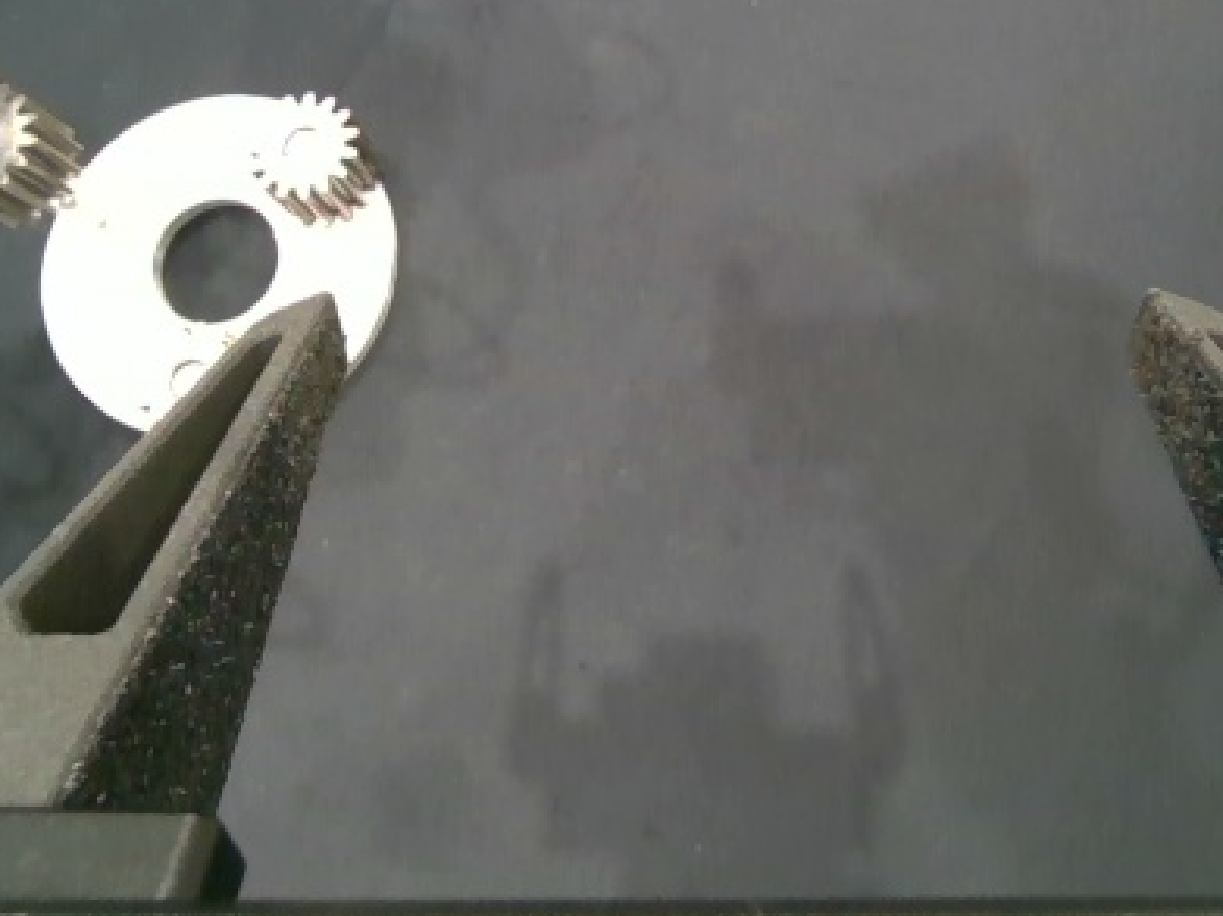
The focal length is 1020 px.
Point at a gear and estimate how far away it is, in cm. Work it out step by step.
Pixel: (320, 176)
Opposite edges: (281, 125), (361, 204)
Size in the image = √((361 − 281)² + (204 − 125)²) = 112 px
True size ≈ 4.5 cm
Depth = focal length × true size ÷ size in the image = 1020 × 4.5 ÷ 112 = 41.0 cm
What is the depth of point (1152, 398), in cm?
12.1
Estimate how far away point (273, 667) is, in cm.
35.9
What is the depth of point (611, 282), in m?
0.384
